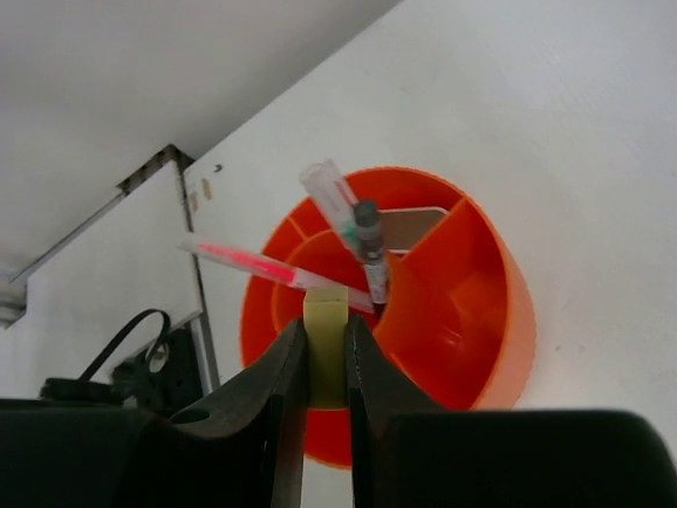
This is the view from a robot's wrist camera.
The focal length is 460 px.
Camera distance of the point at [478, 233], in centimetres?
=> Around 23 cm.
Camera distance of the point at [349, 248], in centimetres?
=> Around 20 cm.
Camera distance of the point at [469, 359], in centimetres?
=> Around 27 cm.
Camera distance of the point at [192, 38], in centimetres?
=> Around 43 cm.
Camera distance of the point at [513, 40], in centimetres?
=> Around 34 cm.
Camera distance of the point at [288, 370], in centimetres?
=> Around 10 cm.
